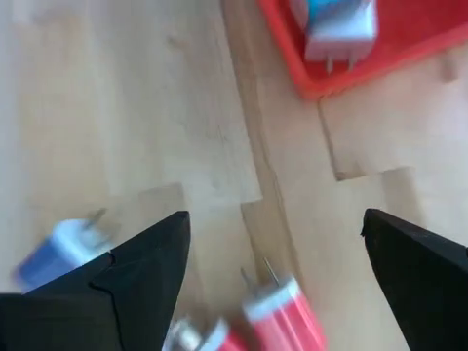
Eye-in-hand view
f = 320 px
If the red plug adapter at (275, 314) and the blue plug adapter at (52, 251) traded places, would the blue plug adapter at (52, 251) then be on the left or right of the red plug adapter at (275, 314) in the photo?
right
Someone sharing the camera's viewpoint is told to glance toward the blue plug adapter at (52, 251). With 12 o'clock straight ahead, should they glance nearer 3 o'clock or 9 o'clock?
9 o'clock
